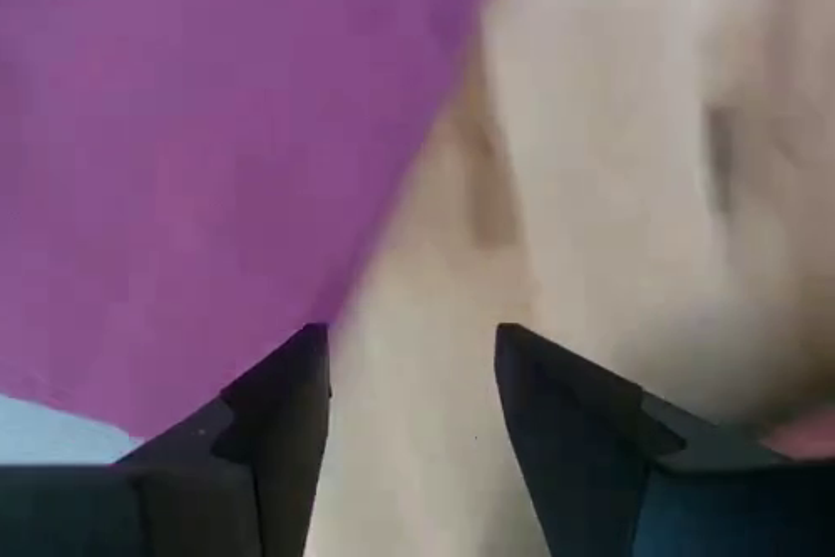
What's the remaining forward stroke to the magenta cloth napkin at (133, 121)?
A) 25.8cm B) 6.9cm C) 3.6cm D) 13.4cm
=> C
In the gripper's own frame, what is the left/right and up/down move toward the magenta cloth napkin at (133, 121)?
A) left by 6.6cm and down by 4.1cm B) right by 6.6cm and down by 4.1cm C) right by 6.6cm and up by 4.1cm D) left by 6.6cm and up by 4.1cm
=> D
